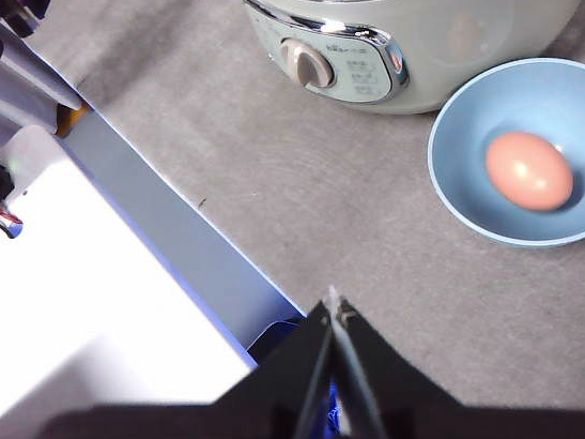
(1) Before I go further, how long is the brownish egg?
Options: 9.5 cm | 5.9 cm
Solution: 5.9 cm
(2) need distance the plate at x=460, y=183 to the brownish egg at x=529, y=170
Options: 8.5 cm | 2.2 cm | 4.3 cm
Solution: 4.3 cm
